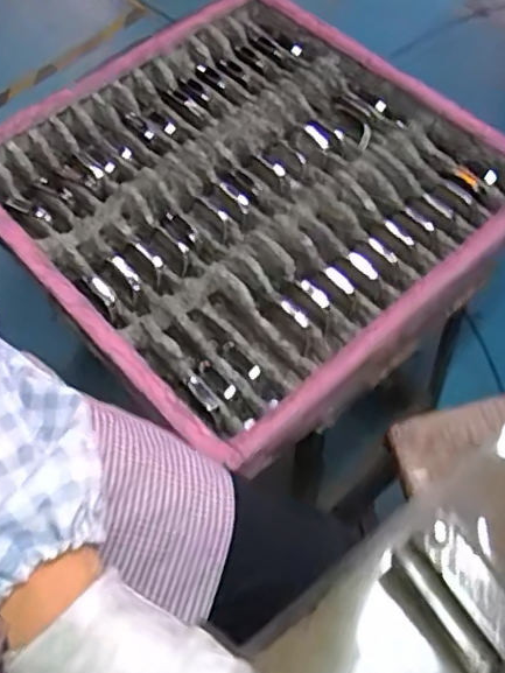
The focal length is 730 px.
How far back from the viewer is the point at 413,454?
2.957 feet

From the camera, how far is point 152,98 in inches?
39.22

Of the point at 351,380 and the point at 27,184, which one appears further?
the point at 27,184

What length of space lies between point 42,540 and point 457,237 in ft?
2.22

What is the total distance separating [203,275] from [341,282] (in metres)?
0.16

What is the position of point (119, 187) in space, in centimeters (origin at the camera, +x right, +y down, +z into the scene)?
(-16.7, -18.8, 90.1)

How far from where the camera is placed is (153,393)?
0.73 metres

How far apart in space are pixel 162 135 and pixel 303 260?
27.6 centimetres

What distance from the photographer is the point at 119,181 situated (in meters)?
0.92

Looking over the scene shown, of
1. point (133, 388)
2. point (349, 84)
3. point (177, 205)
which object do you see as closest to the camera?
point (133, 388)

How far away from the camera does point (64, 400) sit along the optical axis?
16.19 inches

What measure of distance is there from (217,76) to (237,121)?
0.11 metres

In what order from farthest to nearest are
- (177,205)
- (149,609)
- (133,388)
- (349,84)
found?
(349,84)
(177,205)
(133,388)
(149,609)

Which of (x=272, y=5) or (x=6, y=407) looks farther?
(x=272, y=5)

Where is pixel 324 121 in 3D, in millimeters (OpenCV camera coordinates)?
(100, -297, 993)

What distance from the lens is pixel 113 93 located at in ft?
3.23

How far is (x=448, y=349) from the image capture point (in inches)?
50.28

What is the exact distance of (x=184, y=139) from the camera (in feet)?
3.12

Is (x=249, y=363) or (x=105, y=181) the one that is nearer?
(x=249, y=363)

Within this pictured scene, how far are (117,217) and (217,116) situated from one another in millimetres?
224

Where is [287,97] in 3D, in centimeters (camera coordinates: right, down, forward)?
(4.9, -33.0, 98.9)

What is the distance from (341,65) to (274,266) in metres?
0.36

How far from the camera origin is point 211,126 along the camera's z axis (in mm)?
967
